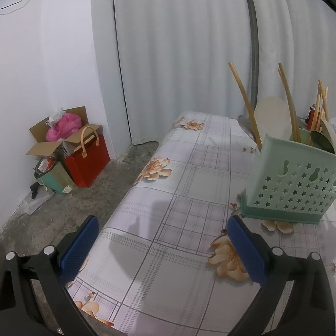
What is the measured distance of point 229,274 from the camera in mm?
161

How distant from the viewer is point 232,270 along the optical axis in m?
0.165

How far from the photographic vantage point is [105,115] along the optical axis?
1019 mm

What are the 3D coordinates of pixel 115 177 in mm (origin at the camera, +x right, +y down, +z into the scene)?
(-363, 63, 1075)

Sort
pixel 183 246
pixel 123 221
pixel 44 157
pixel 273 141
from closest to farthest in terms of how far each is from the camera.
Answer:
pixel 273 141
pixel 183 246
pixel 123 221
pixel 44 157

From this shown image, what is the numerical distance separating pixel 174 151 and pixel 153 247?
0.840 feet

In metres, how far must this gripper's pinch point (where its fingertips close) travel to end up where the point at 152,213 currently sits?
0.127

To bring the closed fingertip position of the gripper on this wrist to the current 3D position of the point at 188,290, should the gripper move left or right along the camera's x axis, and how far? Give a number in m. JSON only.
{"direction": "right", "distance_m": 0.032}

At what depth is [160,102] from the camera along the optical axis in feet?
3.824

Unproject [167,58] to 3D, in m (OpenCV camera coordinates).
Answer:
(0.006, -0.776, 0.938)

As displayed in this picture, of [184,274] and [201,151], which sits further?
[201,151]

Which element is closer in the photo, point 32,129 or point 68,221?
point 68,221

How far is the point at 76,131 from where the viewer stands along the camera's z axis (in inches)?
36.84

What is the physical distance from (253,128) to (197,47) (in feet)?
3.254

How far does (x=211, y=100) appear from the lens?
3.395 ft

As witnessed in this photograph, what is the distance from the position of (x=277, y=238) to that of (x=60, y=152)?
1.167 m

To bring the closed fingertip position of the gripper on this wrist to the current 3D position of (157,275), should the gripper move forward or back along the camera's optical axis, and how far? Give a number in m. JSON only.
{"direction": "forward", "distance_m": 0.039}

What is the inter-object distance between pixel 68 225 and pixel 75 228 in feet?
0.205

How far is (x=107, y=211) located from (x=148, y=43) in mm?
1171

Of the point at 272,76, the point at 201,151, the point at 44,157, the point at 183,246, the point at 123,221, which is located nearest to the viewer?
the point at 183,246

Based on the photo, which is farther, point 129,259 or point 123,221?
point 123,221

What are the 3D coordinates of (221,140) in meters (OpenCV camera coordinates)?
(0.155, -0.080, 0.444)

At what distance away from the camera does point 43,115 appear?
3.245ft

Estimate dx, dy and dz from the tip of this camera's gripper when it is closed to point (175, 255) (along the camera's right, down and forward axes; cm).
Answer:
(1.7, 7.7, 6.1)

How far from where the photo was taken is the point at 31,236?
646mm

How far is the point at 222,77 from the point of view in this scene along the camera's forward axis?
2.968 feet

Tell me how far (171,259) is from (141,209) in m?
0.102
